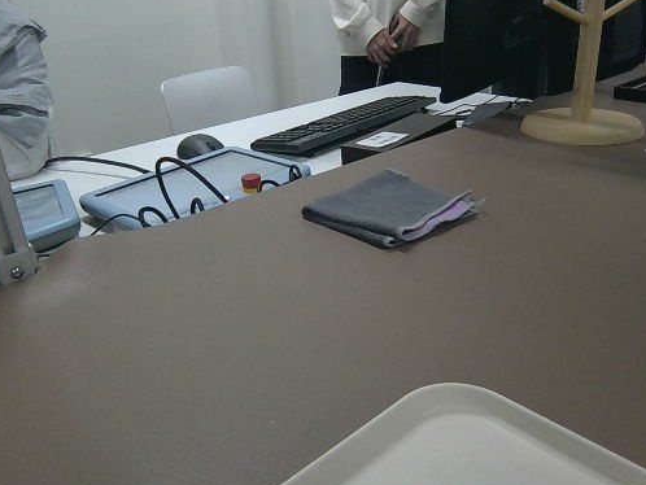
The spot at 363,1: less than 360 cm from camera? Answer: Yes.
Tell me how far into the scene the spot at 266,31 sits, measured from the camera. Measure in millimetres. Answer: About 2513 mm.
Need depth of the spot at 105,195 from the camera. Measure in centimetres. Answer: About 90.0 cm.
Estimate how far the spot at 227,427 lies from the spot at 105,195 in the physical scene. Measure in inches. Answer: About 26.1 in.
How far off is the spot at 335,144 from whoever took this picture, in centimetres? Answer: About 115.0 cm.
